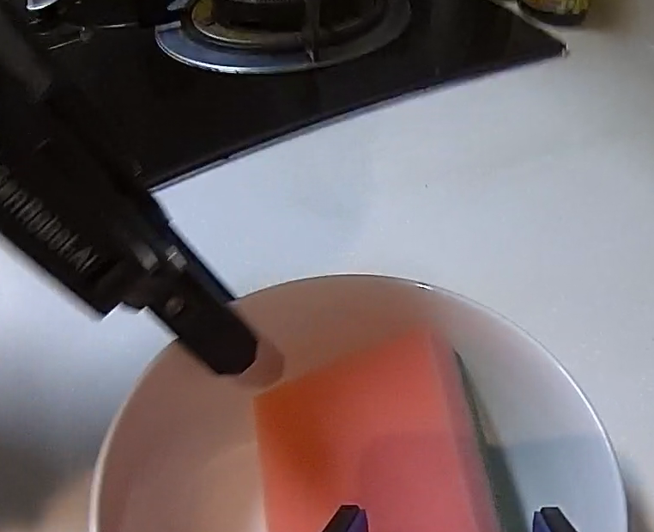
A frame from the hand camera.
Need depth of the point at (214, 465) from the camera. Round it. 23 cm.
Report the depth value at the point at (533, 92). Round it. 42 cm.
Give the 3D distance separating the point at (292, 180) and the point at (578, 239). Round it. 16 cm.
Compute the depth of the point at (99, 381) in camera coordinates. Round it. 28 cm.
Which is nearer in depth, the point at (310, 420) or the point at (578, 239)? The point at (310, 420).
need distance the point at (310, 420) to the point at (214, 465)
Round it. 5 cm.
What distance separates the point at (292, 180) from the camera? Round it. 36 cm.
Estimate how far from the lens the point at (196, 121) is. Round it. 40 cm.
